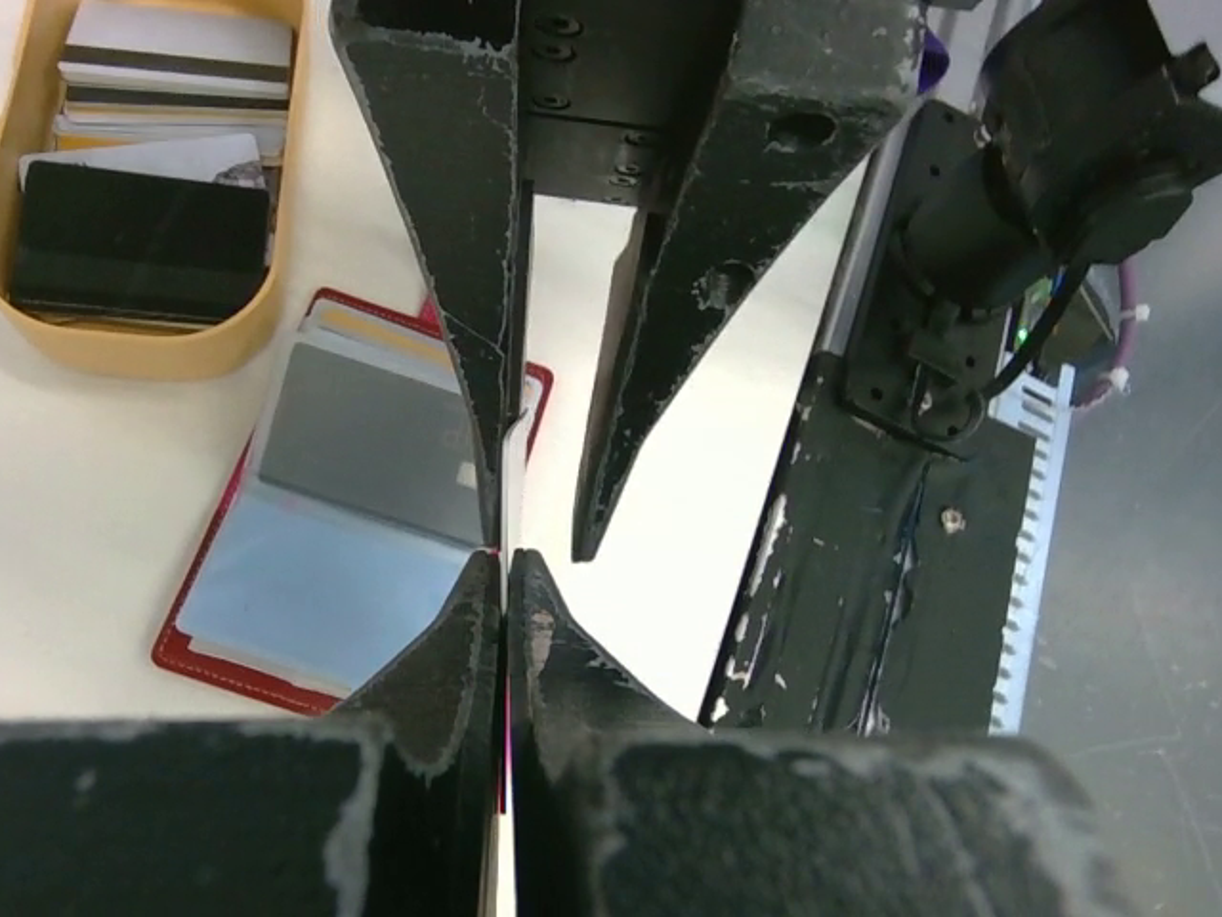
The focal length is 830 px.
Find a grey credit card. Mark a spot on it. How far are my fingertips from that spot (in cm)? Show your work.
Where the fingertips would meet: pixel (506, 565), depth: about 14.9 cm
Grey credit card: pixel (365, 449), depth: about 29.9 cm
Forward = object depth - fingertip depth = 29.9 - 14.9 = 15.0 cm
Right of the fingertips: about -5.3 cm
Down from the fingertips: about -2.3 cm
Straight-line distance = sqrt(forward^2 + right^2 + down^2) = sqrt(15.0^2 + (-5.3)^2 + (-2.3)^2) = 16.1 cm
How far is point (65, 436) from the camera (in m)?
0.301
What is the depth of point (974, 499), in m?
0.369
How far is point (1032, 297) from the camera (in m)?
0.402
